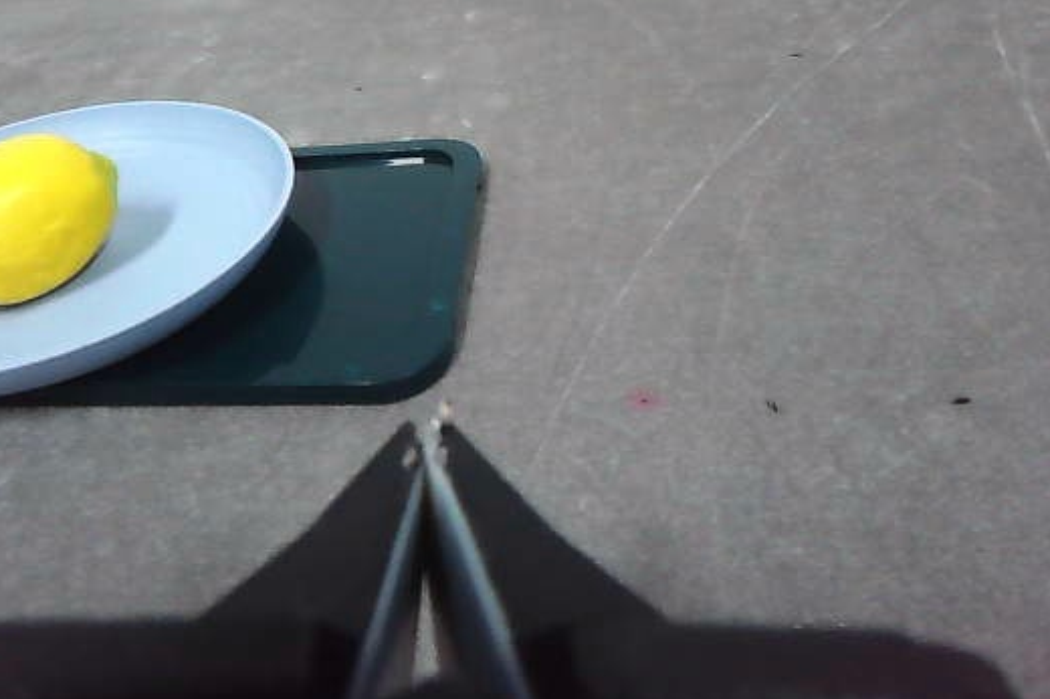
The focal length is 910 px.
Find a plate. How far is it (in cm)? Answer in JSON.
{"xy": [204, 172], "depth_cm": 40.8}
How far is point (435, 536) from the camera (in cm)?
11.2
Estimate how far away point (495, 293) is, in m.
0.337
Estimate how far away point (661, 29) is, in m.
0.506
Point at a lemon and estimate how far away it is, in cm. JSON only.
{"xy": [17, 217], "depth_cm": 32.8}
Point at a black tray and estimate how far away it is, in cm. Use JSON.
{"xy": [350, 312], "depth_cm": 33.2}
